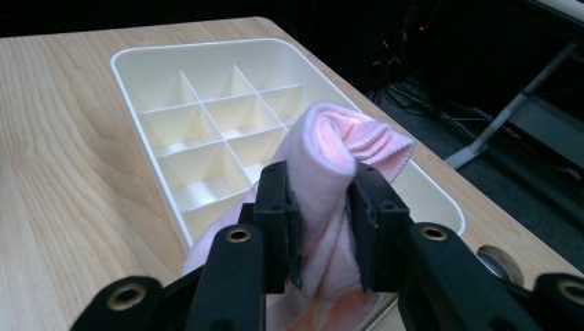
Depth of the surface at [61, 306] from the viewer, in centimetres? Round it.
20 centimetres

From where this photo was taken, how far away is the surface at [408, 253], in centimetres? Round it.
7 centimetres

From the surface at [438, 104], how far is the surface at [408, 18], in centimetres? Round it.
50 centimetres

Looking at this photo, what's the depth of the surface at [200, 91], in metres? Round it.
0.34 metres

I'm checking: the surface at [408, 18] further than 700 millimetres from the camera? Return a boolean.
true

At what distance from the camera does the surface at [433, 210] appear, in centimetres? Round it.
26 centimetres

